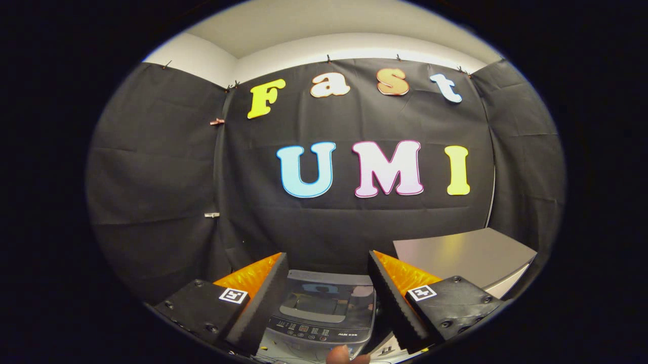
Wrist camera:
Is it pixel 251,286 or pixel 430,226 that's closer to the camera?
Pixel 251,286.
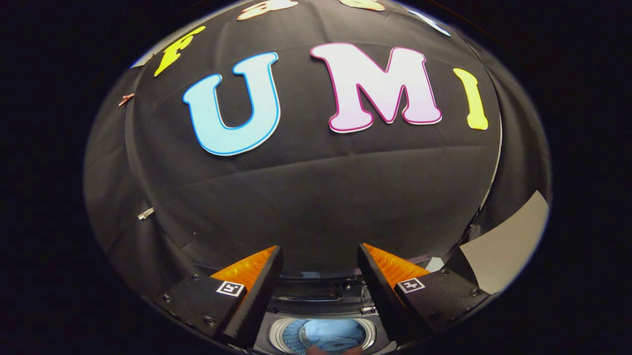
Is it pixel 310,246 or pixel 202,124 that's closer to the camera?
Pixel 202,124.
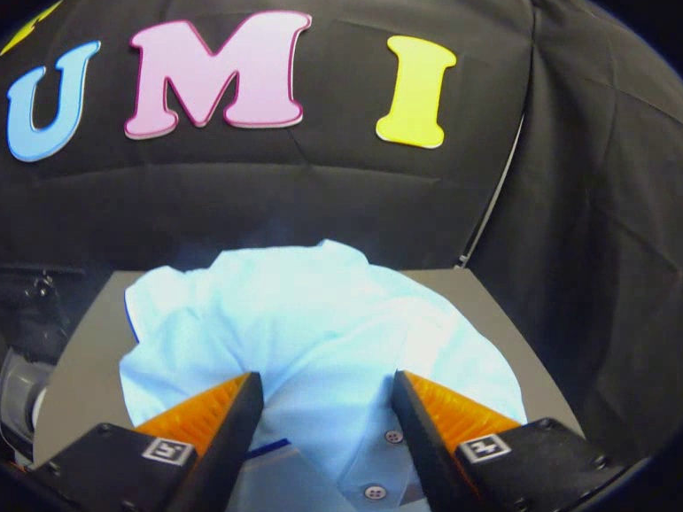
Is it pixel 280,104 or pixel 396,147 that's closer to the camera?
Pixel 280,104.
